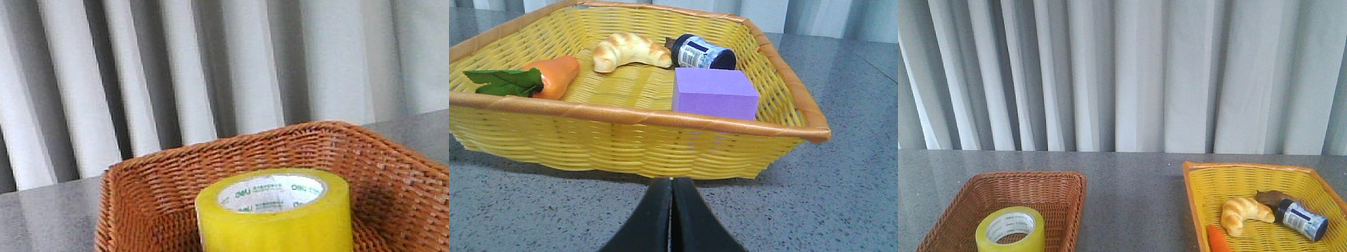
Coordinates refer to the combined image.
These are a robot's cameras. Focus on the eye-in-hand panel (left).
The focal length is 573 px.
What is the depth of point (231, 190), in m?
0.46
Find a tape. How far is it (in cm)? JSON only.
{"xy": [273, 226], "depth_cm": 37.9}
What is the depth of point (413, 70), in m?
0.79
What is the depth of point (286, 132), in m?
0.57
